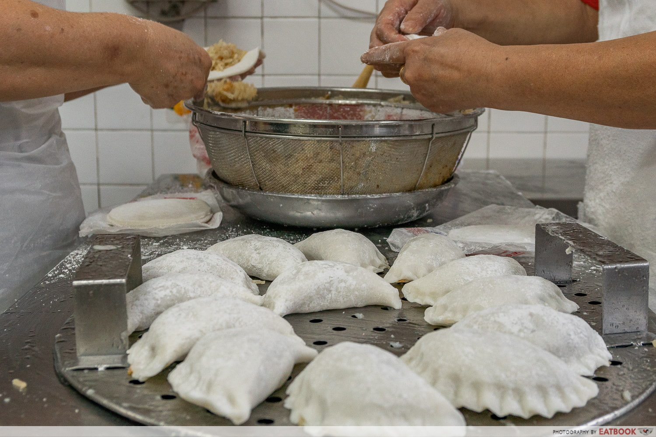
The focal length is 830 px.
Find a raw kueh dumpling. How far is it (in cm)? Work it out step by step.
Location: (497, 373)
Endpoints: (405, 354), (595, 395)
Size in the image = √((595 − 405)² + (395 − 354)²) = 194 px
Physical size ≈ 12.7 cm
Distance = focal length × physical size / size in the image = 830 × 12.7 / 194 = 54.3 cm
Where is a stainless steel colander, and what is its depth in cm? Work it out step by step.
Location: (333, 140)
Endpoints: (201, 135), (464, 143)
Size in the image = √((464 − 201)² + (143 − 135)²) = 263 px
Physical size ≈ 25.7 cm
Distance = focal length × physical size / size in the image = 830 × 25.7 / 263 = 81.1 cm
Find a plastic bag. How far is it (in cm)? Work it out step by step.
Location: (493, 219)
Endpoints: (387, 240), (576, 220)
Size in the image = √((576 − 387)² + (240 − 220)²) = 190 px
Physical size ≈ 19.8 cm
Distance = focal length × physical size / size in the image = 830 × 19.8 / 190 = 86.5 cm
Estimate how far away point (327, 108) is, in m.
0.996
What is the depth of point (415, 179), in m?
0.835
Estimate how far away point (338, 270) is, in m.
0.656
